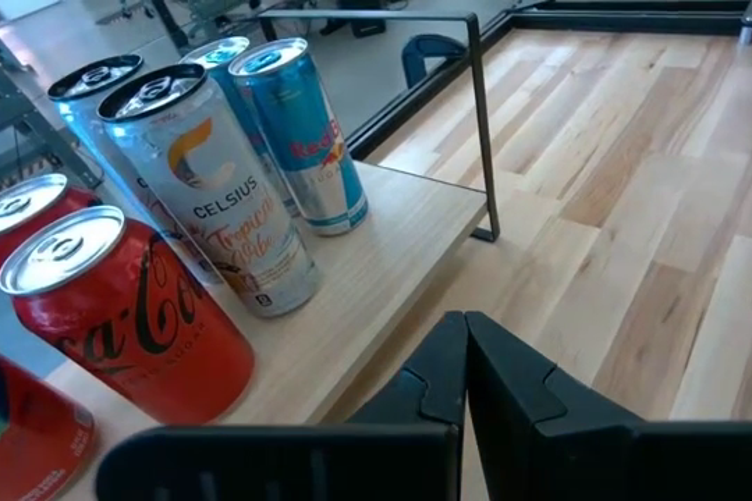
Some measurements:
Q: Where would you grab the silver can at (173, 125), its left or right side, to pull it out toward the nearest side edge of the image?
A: left
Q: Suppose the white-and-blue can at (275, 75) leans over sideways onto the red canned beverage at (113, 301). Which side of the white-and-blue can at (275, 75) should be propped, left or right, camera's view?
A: left
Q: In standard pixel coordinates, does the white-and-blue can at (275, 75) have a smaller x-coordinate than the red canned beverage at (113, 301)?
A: no
